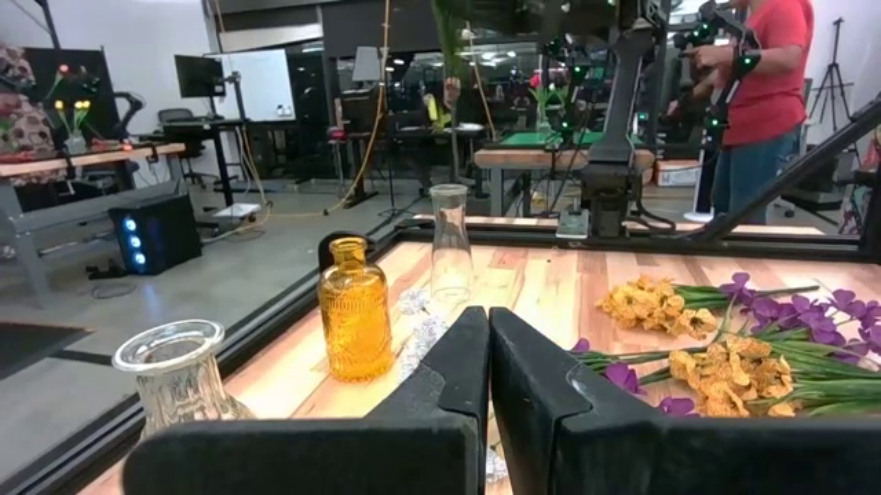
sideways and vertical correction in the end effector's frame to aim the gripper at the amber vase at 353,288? 92 mm left, then 109 mm down
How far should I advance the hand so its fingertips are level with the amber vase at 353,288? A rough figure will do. Roughly 262 mm
